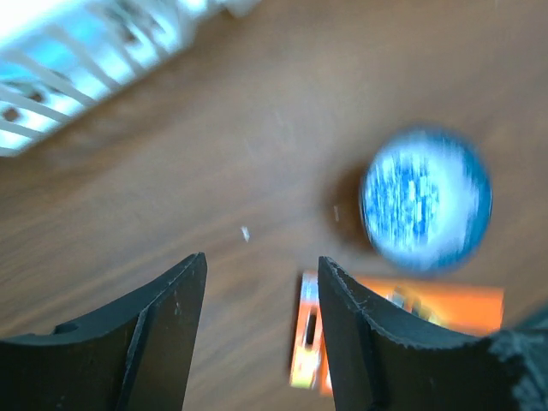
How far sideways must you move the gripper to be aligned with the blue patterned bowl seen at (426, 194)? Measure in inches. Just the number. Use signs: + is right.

5.4

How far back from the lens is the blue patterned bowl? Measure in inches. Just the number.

11.4

